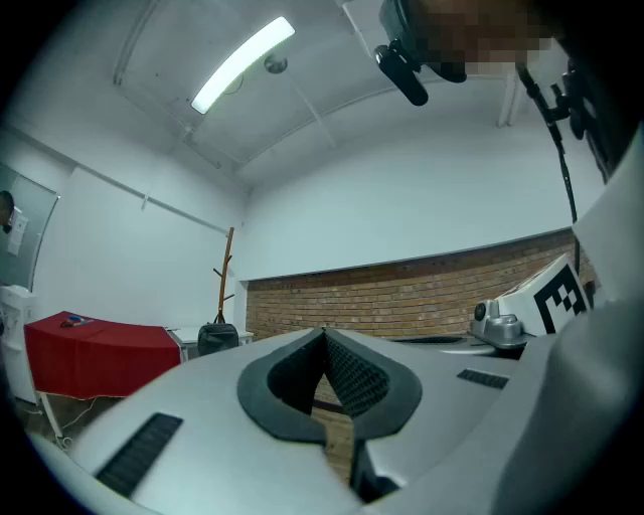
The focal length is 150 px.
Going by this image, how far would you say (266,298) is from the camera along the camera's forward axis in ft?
6.200

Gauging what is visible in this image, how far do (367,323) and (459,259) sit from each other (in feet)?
3.109

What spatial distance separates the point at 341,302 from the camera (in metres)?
1.403

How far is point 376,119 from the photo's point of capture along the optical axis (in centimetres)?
141.0

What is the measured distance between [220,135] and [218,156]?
396 millimetres

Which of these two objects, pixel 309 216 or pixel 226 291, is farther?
pixel 226 291

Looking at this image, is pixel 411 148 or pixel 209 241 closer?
pixel 411 148

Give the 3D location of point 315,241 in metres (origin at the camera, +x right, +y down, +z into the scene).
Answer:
(-0.070, -0.139, 1.563)

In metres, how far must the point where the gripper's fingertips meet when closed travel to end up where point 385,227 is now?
1.282

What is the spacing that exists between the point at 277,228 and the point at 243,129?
1.501 meters

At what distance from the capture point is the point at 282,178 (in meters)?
2.148

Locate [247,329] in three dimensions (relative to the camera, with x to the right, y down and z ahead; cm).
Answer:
(-108.1, 107.0, 193.4)

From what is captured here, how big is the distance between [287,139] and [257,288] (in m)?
2.095

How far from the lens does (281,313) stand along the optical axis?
5.600 feet

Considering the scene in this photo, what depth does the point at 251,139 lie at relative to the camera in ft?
5.745

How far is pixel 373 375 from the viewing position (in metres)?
0.061

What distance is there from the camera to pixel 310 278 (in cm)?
164.3

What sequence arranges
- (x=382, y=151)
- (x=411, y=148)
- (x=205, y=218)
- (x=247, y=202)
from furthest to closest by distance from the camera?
(x=247, y=202) → (x=205, y=218) → (x=382, y=151) → (x=411, y=148)

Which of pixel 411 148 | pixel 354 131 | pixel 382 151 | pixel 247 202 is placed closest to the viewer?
pixel 411 148

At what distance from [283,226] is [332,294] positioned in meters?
1.021

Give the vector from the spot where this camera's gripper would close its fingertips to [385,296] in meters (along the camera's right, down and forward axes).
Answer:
(0.537, 0.299, 1.115)

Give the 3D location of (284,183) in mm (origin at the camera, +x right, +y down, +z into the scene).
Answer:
(-559, -1059, 2086)

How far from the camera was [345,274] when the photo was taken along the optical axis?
1459 millimetres

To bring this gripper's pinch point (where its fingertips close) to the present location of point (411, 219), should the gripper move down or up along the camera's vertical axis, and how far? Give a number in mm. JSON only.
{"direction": "up", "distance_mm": 349}

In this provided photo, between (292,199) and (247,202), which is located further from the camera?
(247,202)

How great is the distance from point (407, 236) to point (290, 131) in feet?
6.132

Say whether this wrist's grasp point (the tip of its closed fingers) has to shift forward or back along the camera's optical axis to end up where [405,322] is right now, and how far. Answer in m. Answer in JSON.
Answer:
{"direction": "forward", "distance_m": 0.982}
